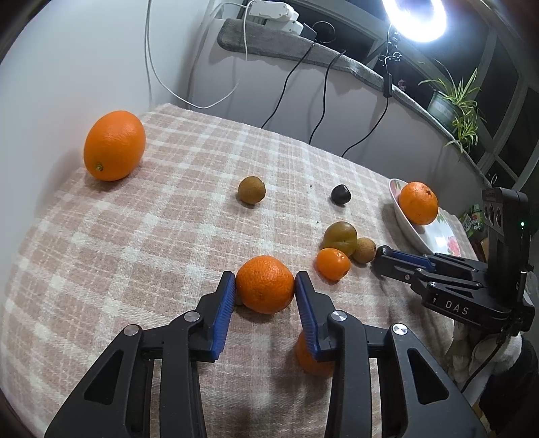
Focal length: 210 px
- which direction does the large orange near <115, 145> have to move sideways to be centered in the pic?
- right
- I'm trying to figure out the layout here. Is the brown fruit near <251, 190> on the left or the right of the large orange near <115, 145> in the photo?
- right
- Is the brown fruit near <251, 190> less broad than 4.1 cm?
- yes
